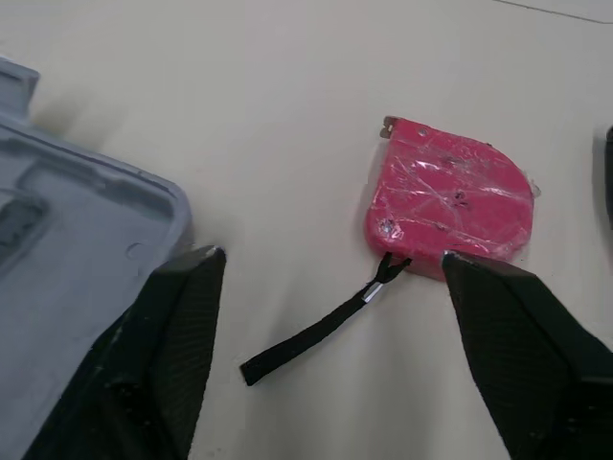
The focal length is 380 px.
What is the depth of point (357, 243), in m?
0.138
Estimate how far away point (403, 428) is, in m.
0.108
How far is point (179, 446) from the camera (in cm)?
6.6
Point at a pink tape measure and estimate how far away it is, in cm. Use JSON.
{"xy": [450, 206], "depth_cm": 13.2}
